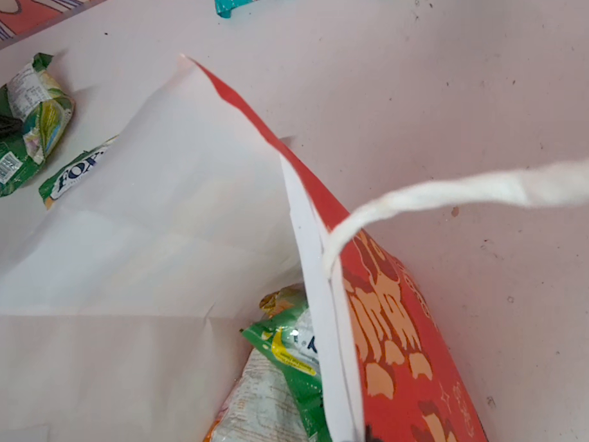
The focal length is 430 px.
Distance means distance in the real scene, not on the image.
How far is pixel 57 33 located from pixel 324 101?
1.469 ft

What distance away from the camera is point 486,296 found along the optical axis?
1.029ft

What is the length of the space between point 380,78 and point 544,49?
14.4 centimetres

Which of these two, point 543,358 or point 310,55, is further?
point 310,55

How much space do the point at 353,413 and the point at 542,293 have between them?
0.889 feet

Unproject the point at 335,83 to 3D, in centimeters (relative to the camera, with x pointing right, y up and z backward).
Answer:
(4.2, 12.8, -42.7)

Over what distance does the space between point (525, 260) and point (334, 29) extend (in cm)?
28.5

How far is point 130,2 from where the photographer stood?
1.982 feet

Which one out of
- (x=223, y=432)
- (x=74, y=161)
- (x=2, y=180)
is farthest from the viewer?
(x=2, y=180)

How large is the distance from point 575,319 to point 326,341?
0.895 feet

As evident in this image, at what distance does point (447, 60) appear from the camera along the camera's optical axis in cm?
37.7

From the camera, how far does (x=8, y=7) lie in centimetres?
69.5

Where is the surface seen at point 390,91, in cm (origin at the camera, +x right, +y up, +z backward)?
(9.1, 11.4, -39.6)

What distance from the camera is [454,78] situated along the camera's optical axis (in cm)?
36.9

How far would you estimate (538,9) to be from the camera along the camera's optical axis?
1.146 feet

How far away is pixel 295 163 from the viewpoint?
0.119 m

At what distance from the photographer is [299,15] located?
470 mm

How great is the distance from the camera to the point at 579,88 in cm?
31.8

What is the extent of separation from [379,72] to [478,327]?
237mm

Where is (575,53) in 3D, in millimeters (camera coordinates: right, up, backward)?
(231, 129, -326)

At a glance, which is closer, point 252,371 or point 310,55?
point 252,371

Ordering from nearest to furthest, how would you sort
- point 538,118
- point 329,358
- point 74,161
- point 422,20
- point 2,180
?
point 329,358 → point 538,118 → point 422,20 → point 74,161 → point 2,180
